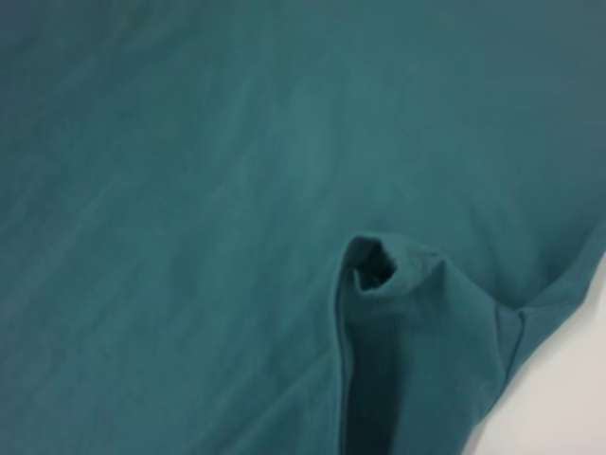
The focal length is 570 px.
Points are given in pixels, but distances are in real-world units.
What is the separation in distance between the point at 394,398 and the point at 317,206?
0.273 feet

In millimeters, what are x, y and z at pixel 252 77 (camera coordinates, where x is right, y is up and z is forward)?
(-27, 72, 272)

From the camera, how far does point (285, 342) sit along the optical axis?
0.700ft

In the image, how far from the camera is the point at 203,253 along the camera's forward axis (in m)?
0.226

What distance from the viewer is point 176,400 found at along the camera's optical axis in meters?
0.199

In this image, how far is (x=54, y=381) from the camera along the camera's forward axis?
19.7 cm

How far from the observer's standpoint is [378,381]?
0.211 meters

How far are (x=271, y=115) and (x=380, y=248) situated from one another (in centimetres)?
8.2

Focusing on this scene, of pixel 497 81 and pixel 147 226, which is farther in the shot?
pixel 497 81

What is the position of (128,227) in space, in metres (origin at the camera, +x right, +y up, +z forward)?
(-0.071, 0.001, 0.227)

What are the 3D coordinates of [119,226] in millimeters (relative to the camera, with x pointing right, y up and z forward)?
(-75, 1, 227)

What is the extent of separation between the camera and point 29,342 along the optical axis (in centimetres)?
20.2

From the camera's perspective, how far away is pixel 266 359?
0.209 m

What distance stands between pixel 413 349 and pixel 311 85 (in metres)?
0.132

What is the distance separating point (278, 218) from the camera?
0.238m

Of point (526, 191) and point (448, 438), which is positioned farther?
point (526, 191)

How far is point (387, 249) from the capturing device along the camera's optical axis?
0.755ft

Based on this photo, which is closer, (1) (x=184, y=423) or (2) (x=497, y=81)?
(1) (x=184, y=423)

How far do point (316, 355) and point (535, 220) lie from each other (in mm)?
116

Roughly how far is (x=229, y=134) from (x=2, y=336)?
11.9cm

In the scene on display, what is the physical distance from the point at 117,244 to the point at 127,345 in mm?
41
